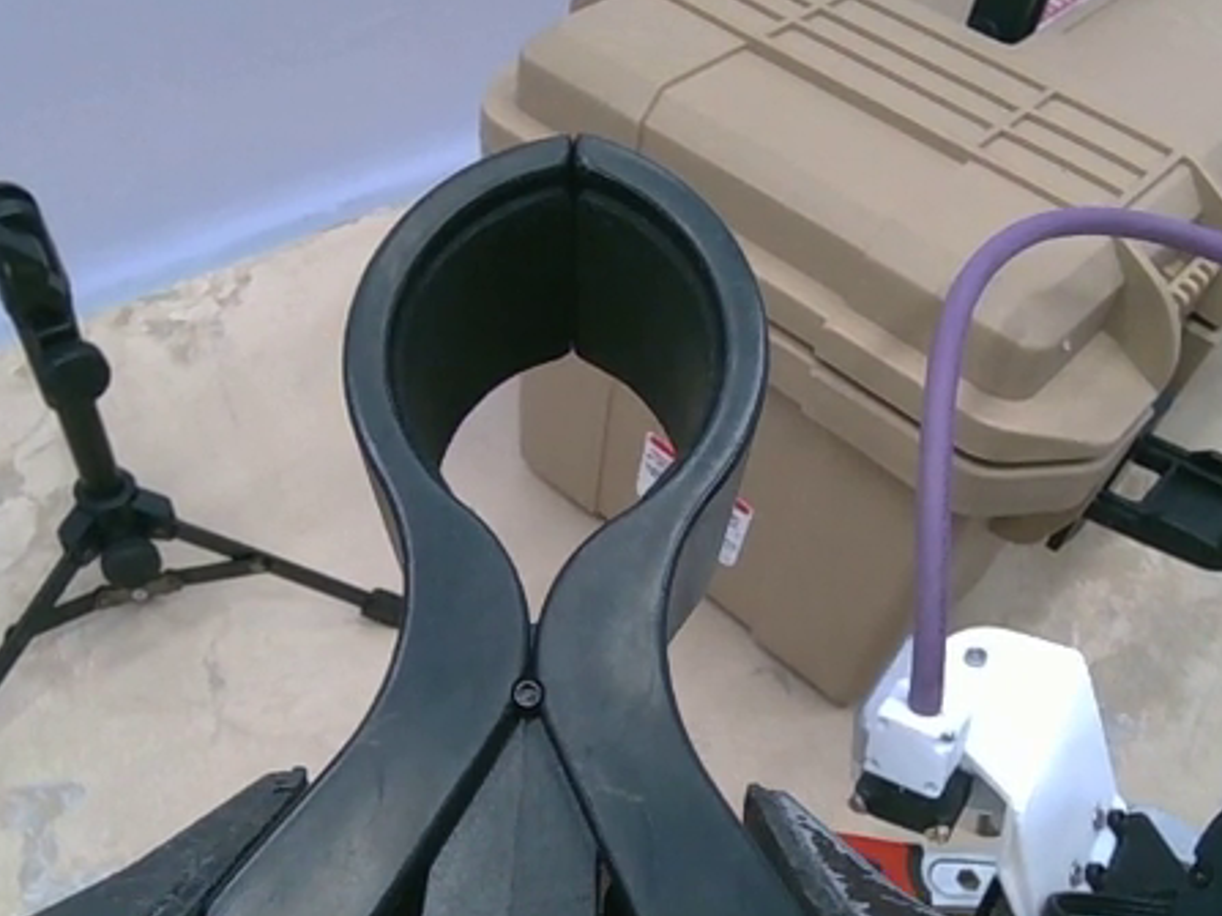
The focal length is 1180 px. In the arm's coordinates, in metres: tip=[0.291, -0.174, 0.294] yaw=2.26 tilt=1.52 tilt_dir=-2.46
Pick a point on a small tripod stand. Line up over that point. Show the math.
Small tripod stand: at (118, 523)
Going straight down, the gripper lands at: (529, 809)
Gap right in the image ≈ -0.154 m
Gap up in the image ≈ 0.230 m
Image right, in the arm's axes = (cos(yaw), sin(yaw)) = (cos(2.26), sin(2.26)) = (-0.636, 0.772)
Image up, in the arm's axes = (-sin(yaw), cos(yaw)) = (-0.772, -0.636)
Move = gap right × image right + gap up × image up = -0.154 × (-0.636, 0.772) + 0.230 × (-0.772, -0.636) = (-0.080, -0.265) m
Target = tip + move = (0.291, -0.174) + (-0.080, -0.265) = (0.211, -0.439) m
Distance to move = √((-0.080)² + (-0.265)²) = 0.277 m
Already lined up (within 0.02 m)? 0.277 ≥ 0.02, so no
